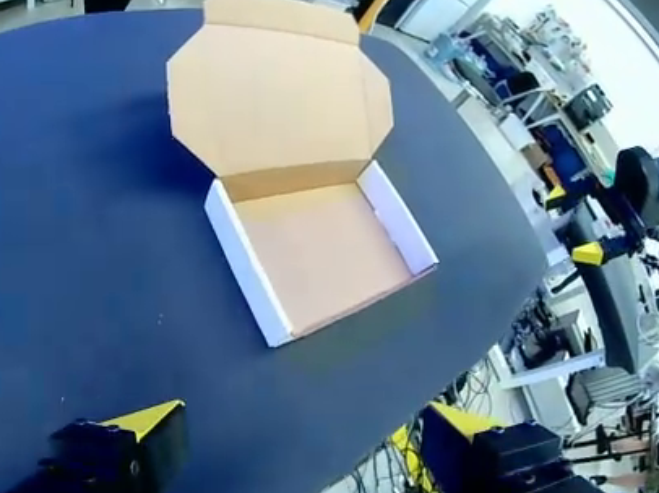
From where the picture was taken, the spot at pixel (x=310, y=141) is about 0.322 m away.
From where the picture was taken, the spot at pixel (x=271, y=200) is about 0.333 m away.
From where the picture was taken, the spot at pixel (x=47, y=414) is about 0.153 m away.
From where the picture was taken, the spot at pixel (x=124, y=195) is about 0.259 m away.
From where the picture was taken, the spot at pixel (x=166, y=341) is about 0.225 m away.
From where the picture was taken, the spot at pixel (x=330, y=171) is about 0.360 m away.
